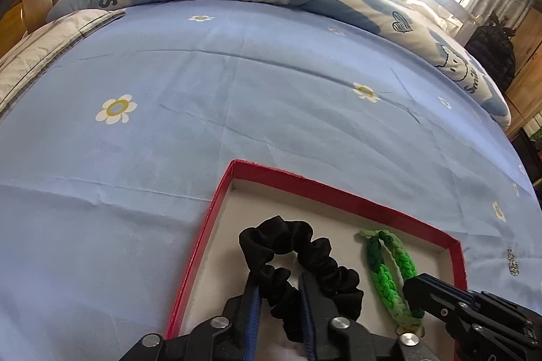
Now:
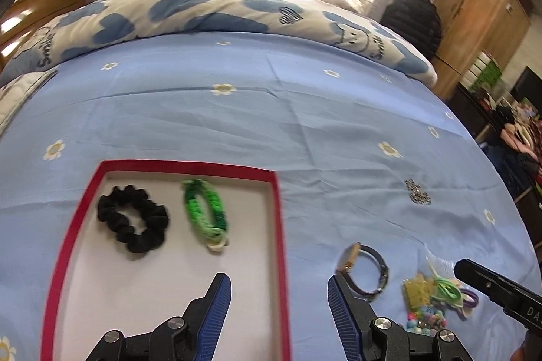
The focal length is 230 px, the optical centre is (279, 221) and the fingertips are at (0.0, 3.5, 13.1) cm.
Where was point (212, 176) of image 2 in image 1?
[396, 230]
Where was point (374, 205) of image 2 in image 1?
[494, 277]
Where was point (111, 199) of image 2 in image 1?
[267, 239]
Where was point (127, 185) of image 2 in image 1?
[296, 221]
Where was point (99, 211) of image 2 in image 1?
[246, 257]
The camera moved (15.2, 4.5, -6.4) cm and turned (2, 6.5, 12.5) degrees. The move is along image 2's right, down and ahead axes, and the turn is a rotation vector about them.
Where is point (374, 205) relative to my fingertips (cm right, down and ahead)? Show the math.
In image 1: (494, 277)
Lens distortion: too large to triangulate
Depth by eye ≈ 29.9 cm
Right of the camera ≈ 13.1 cm
Down from the camera ≈ -2.2 cm
Offset = (right, down, depth) − fingertips = (13.1, -2.2, 29.9) − (0.0, 3.5, 13.1) = (13.1, -5.7, 16.8) cm
Would closing now pinch that exact spot? no
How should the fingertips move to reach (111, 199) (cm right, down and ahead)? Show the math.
In image 1: (267, 239)
Lens distortion: too large to triangulate
Depth by eye ≈ 19.0 cm
Right of the camera ≈ -17.3 cm
Down from the camera ≈ -2.3 cm
Offset = (right, down, depth) − fingertips = (-17.3, -2.3, 19.0) − (0.0, 3.5, 13.1) = (-17.3, -5.8, 5.9) cm
Would closing now pinch that exact spot? no
